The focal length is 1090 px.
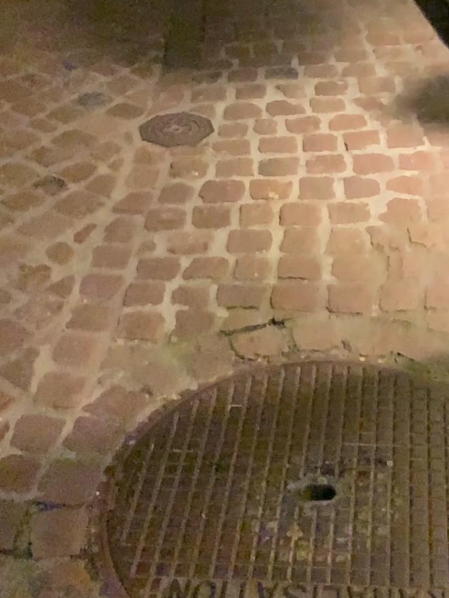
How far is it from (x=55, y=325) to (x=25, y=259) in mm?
245

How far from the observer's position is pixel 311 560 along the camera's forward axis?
5.55 ft

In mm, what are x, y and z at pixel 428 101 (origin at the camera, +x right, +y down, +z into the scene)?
(557, -541, 2912)

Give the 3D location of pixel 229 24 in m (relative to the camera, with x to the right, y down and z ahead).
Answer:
(0.01, -0.87, 3.41)

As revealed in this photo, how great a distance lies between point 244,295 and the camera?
2.26 metres

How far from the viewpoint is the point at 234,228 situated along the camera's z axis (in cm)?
246

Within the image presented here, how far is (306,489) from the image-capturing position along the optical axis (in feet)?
5.96

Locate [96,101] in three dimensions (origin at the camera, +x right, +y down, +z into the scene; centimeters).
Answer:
(-35, -54, 298)

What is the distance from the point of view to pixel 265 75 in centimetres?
310

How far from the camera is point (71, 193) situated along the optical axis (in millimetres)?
2599

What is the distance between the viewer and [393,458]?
6.10ft

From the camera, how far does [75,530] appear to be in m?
1.79

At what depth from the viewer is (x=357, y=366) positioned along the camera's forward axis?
2.06 meters
